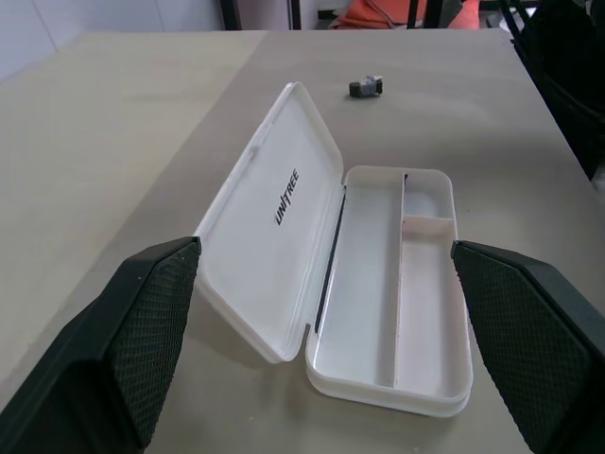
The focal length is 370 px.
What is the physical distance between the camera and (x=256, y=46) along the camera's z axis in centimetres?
60.8

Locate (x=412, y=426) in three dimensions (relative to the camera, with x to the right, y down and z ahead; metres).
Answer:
(0.056, 0.100, 0.186)

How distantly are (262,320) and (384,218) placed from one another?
0.144 meters

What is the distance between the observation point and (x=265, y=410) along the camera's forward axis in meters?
0.197

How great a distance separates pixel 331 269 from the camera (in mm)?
259

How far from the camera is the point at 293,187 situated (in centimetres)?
24.4

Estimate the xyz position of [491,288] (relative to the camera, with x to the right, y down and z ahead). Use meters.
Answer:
(0.042, 0.014, 0.083)

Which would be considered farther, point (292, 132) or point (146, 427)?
point (292, 132)

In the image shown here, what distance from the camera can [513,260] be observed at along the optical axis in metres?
0.078

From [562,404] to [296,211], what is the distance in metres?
0.190

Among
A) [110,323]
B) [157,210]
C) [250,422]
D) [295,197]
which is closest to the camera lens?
[110,323]

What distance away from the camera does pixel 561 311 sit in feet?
0.208

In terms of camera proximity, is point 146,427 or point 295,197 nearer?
point 146,427

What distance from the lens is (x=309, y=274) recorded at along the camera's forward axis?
236mm

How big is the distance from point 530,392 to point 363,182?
258 mm

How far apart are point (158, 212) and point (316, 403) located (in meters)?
0.208

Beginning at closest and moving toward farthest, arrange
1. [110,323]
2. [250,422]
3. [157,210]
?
1. [110,323]
2. [250,422]
3. [157,210]

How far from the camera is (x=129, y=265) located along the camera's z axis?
0.075 m

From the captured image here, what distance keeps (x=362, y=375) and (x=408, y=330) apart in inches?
1.58

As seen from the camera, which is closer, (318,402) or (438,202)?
(318,402)

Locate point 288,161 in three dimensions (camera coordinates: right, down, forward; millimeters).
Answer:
(-9, -44, 243)

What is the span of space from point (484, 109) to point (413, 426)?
35.6 centimetres

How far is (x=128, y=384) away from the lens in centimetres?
6.1
